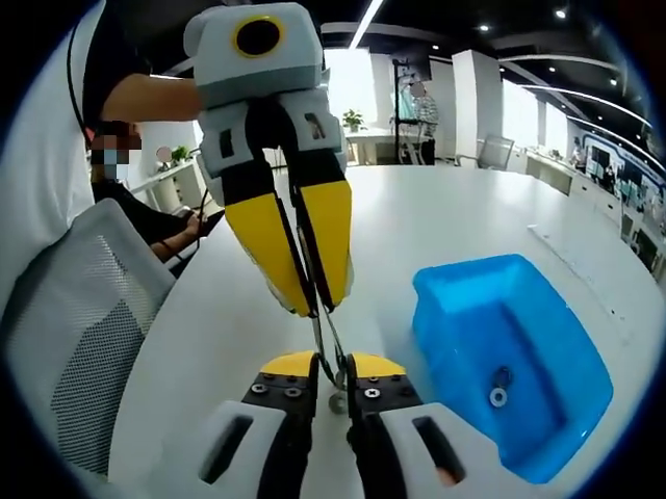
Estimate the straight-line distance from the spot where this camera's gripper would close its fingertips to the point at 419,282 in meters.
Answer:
0.070

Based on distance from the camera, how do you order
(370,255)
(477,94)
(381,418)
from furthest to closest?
(477,94) > (370,255) > (381,418)

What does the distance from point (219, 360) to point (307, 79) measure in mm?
214

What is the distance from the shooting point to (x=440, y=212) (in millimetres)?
344

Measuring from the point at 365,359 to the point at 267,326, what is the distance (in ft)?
0.364

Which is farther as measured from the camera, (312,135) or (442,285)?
(442,285)

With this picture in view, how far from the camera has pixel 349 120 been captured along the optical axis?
8.720 ft

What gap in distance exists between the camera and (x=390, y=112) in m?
3.378

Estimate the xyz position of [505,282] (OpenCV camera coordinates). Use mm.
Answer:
(160, 26, 159)

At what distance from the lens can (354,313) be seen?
18.8cm

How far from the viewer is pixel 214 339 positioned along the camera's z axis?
0.166 meters

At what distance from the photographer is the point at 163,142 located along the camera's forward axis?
265.8cm

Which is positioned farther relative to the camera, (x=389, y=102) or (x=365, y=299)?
(x=389, y=102)

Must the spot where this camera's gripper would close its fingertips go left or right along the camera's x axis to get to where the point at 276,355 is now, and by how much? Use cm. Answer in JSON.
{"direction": "left", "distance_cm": 4.9}

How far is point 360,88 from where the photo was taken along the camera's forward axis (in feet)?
10.350

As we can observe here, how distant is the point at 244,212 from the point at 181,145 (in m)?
4.503

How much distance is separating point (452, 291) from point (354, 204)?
272 mm

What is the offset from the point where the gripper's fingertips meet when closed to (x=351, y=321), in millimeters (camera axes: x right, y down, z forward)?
(10, -5, 54)

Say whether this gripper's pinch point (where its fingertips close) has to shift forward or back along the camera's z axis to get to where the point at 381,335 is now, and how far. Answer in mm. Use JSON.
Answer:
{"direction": "forward", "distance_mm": 40}

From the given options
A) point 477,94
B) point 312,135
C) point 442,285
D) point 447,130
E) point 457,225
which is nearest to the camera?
point 312,135

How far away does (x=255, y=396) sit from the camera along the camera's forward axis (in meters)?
0.062

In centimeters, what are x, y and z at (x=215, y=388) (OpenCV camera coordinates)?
(-9.0, 10.2, 12.7)

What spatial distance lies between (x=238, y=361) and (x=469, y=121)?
14.619 feet

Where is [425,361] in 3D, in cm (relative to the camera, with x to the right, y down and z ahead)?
(6.8, 8.0, 14.0)

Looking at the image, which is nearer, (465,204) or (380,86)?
(465,204)

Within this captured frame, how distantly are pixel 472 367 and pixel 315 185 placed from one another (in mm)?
163

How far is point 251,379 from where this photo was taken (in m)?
0.136
